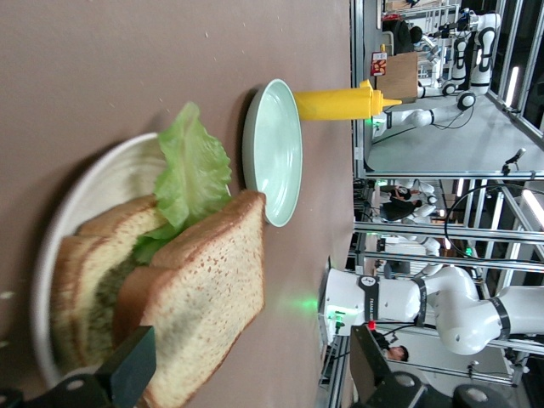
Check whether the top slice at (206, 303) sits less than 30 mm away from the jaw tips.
No
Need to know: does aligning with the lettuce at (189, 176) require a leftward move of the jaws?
Yes
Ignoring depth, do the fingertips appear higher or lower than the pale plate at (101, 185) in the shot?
Lower
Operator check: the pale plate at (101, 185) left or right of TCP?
left
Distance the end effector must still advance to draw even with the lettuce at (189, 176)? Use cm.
7.7
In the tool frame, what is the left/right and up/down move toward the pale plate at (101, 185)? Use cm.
left: 9.5, up: 7.2
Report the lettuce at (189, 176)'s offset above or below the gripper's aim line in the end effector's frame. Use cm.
up: 7.8
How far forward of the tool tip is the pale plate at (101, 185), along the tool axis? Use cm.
4.1
